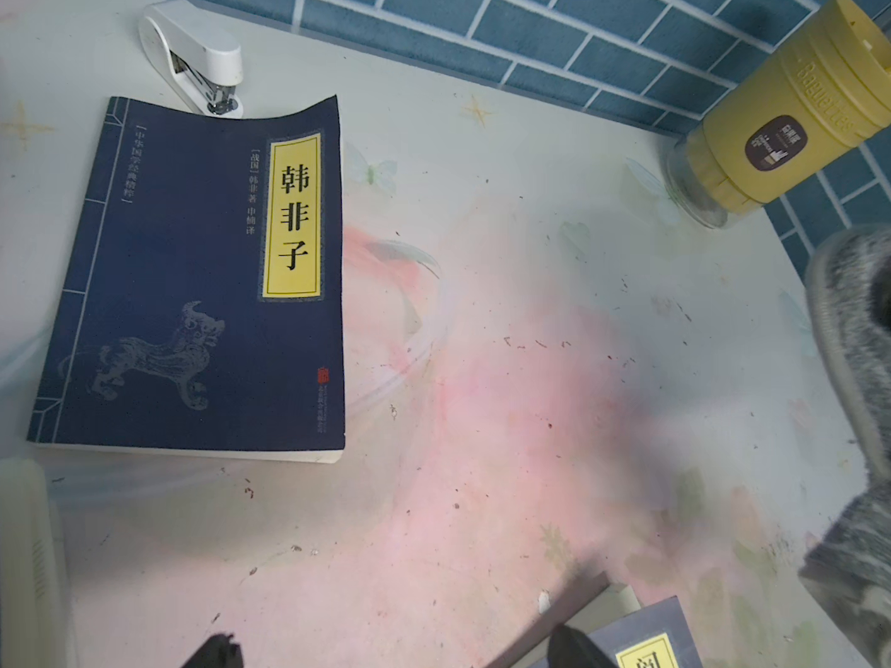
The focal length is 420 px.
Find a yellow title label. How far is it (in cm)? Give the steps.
Position in the image: (292, 222)
Edges: (291, 298), (294, 139)
Apparent size = sqrt((294 - 291)**2 + (298 - 139)**2) = 159 px
True size ~ 8.9 cm
Distance = focal length * true size / apparent size = 420 * 8.9 / 159 = 23.5 cm
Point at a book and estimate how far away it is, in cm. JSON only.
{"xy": [195, 356], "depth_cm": 20.0}
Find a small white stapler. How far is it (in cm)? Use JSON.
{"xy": [191, 51], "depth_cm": 22.8}
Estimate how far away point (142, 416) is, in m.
0.186
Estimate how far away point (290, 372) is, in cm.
20.6
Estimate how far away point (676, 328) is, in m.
0.385
